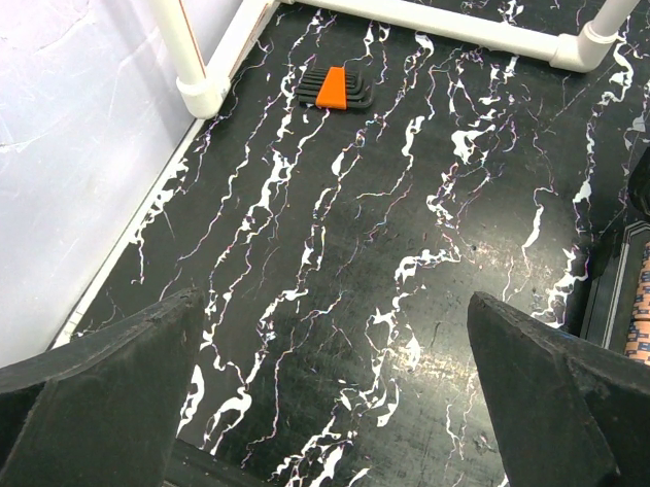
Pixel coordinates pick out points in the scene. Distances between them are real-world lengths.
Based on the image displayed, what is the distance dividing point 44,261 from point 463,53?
46.5 cm

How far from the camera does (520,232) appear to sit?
41.0 centimetres

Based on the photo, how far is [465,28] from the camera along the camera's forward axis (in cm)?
48.1

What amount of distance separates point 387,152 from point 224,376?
26.0 cm

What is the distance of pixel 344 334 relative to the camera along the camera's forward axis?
1.248 ft

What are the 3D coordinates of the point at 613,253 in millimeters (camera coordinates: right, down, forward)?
(234, 8, 351)

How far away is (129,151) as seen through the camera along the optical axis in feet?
1.397

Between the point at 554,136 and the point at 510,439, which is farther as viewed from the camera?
the point at 554,136

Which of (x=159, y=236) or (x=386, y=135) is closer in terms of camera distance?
(x=159, y=236)

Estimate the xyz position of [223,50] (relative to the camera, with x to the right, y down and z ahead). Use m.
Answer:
(-0.104, -0.197, 0.460)

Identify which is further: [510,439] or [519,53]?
[519,53]

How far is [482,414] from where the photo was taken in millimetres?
352

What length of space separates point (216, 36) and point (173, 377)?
0.445 meters

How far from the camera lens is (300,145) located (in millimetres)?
453

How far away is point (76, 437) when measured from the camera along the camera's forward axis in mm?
80

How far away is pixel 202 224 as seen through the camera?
1.390 feet

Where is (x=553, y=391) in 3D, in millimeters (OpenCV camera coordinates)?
(47, 30, 88)

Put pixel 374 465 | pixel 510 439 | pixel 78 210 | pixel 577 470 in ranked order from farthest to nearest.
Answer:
pixel 78 210, pixel 374 465, pixel 510 439, pixel 577 470

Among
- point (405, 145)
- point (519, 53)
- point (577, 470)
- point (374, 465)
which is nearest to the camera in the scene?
point (577, 470)

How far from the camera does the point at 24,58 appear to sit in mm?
300

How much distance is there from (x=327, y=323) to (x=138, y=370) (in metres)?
0.287

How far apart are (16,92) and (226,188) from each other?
0.180 meters

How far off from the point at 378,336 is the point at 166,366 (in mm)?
278
